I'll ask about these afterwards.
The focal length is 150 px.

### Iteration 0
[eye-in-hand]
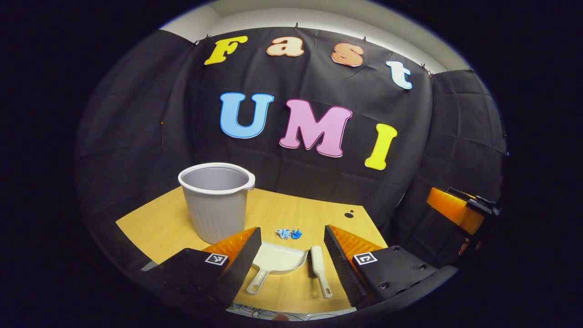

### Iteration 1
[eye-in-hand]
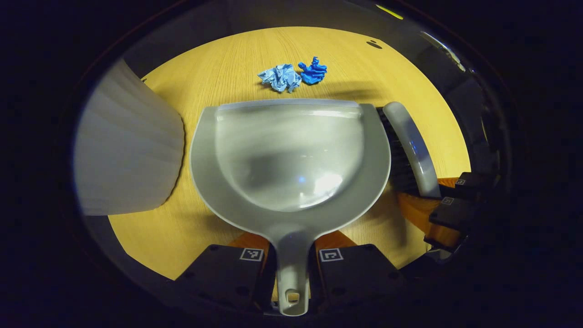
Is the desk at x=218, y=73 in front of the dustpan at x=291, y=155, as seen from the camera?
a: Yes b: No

b

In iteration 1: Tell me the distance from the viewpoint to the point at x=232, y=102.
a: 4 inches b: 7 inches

b

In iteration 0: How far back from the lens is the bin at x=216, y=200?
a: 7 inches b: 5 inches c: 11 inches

c

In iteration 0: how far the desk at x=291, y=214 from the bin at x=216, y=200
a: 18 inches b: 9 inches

a

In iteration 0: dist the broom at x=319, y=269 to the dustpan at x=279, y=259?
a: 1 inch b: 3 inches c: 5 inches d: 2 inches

c

